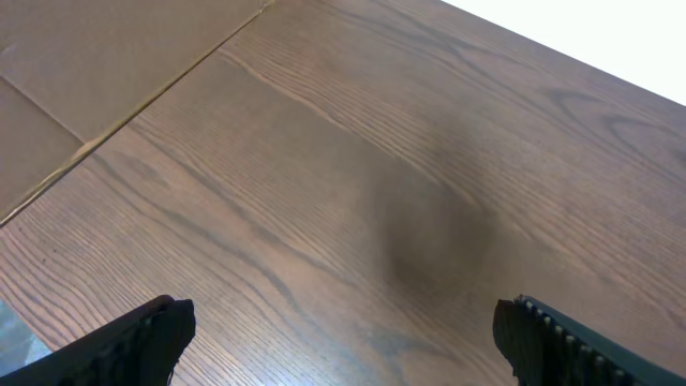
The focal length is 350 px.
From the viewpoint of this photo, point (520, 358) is 9.2 cm away.
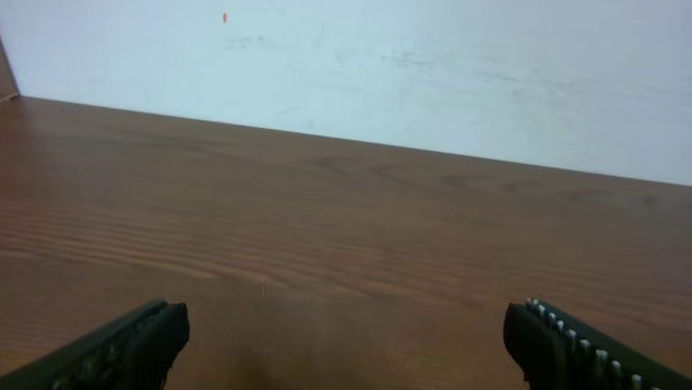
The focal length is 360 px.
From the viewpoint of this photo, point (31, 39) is 54.5 cm away.
